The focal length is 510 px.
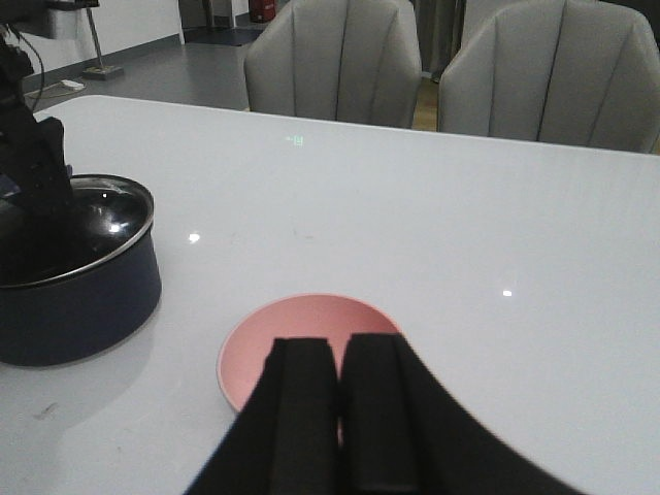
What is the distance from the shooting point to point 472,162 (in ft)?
2.541

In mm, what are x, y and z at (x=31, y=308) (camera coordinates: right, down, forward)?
(-223, 55, 386)

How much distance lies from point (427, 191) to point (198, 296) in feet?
1.147

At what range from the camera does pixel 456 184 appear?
0.714 metres

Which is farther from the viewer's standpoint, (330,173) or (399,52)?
(399,52)

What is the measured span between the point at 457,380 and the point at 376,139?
532 millimetres

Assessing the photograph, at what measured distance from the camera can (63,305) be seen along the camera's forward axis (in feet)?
1.295

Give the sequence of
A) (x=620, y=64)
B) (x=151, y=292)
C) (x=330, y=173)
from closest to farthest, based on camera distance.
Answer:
(x=151, y=292) < (x=330, y=173) < (x=620, y=64)

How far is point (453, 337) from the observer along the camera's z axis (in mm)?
454

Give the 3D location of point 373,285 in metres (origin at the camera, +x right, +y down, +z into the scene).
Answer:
(0.048, 0.051, 0.520)

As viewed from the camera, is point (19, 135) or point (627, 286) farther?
point (627, 286)

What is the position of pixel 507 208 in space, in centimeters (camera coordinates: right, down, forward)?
(23.1, -3.4, 65.2)

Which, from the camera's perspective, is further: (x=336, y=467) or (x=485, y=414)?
(x=485, y=414)

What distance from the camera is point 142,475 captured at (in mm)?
345

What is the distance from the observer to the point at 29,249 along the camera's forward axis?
41.3 cm

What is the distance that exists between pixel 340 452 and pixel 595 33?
4.277 feet

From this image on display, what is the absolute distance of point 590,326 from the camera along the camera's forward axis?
0.465m

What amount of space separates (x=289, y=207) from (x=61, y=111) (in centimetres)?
61.8

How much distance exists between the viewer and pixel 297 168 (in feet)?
2.516

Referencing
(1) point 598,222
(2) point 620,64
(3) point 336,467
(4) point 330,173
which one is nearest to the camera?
(3) point 336,467

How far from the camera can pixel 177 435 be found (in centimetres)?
37.1

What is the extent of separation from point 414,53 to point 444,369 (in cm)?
100.1

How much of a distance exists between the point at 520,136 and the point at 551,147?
1.540ft
